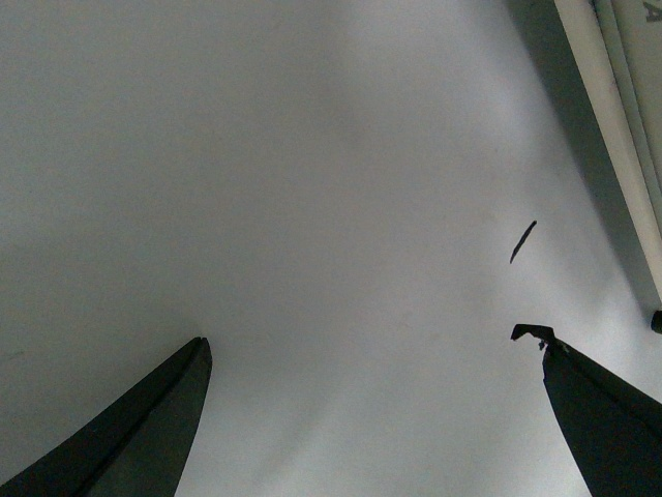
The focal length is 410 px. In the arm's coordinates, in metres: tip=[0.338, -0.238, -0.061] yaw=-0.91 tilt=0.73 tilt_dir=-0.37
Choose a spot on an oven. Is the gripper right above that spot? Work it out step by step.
Oven: pixel (621, 136)
Spot straight below the gripper: (317, 318)
Gap right in the picture ≈ 0.097 m
Gap up in the picture ≈ 0.056 m
Picture right, in the arm's axes = (cos(yaw), sin(yaw)) = (cos(-0.91), sin(-0.91)) = (0.614, -0.790)
Picture up, in the arm's axes = (-sin(yaw), cos(yaw)) = (0.790, 0.614)
Move = gap right × picture right + gap up × picture up = 0.097 × (0.614, -0.790) + 0.056 × (0.790, 0.614) = (0.104, -0.042) m
Goal = tip + move = (0.338, -0.238) + (0.104, -0.042) = (0.442, -0.280) m
Length of the move = √(0.104² + (-0.042)²) = 0.112 m
Lined up (within 0.02 m)? 0.112 ≥ 0.02, so no
